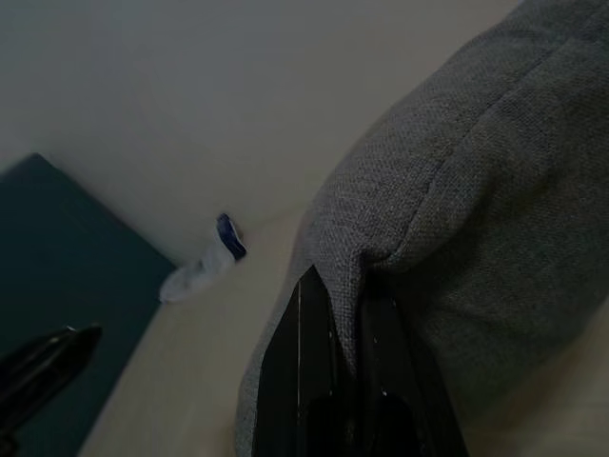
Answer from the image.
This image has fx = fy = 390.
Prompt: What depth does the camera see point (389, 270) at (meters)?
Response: 0.084 m

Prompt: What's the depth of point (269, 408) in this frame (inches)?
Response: 2.6 in

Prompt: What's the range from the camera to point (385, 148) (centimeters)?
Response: 9.4 cm

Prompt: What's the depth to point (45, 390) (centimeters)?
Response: 21.7 cm

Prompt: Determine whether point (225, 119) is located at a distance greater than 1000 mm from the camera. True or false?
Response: false

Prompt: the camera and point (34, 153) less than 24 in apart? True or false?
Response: false

